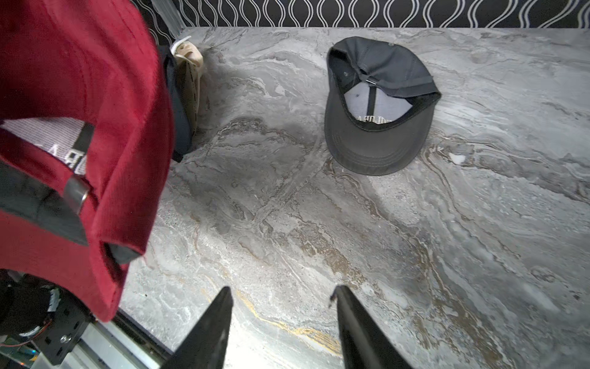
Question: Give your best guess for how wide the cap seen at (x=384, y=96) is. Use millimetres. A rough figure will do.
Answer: 172

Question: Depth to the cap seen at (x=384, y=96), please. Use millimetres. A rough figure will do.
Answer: 381

